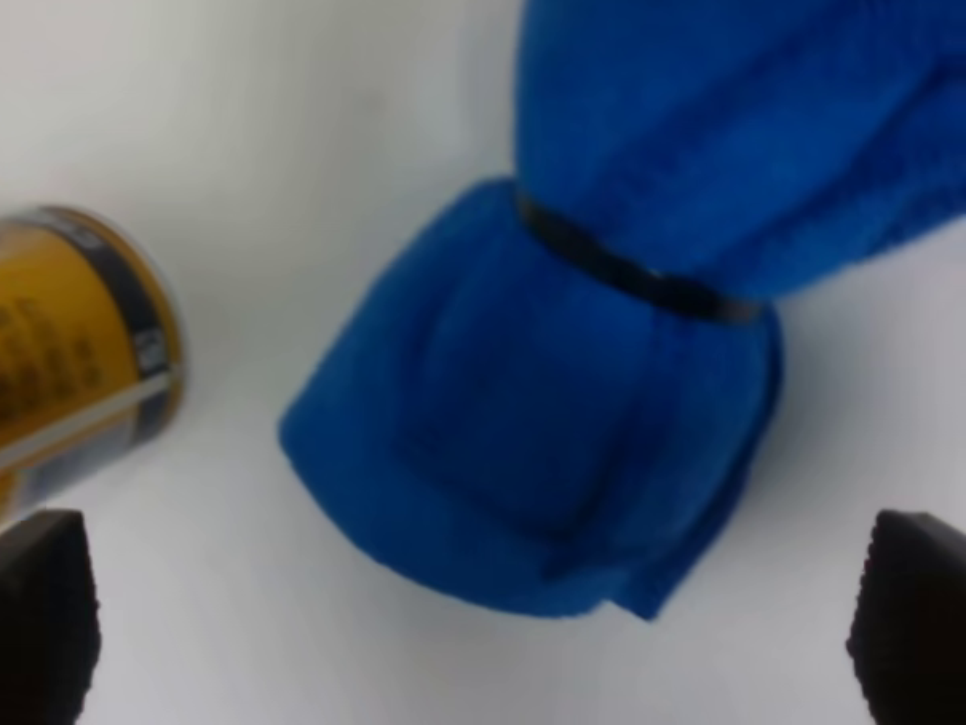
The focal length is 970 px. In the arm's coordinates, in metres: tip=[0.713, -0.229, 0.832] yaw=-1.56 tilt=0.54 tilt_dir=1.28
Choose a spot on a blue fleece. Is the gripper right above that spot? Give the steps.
Blue fleece: at (530, 438)
Spot straight below the gripper: (587, 483)
Offset right in the image ≈ -0.009 m
Offset up in the image ≈ 0.007 m
Image right, in the arm's axes = (cos(yaw), sin(yaw)) = (cos(-1.56), sin(-1.56)) = (0.011, -1.000)
Image up, in the arm's axes = (-sin(yaw), cos(yaw)) = (1.000, 0.011)
Move = offset right × image right + offset up × image up = -0.009 × (0.011, -1.000) + 0.007 × (1.000, 0.011) = (0.007, 0.009) m
Goal = tip + move = (0.713, -0.229) + (0.007, 0.009) = (0.720, -0.220) m
Distance to move = √(0.007² + 0.009²) = 0.011 m
Lined up (within 0.02 m)? 0.011 < 0.02, so yes
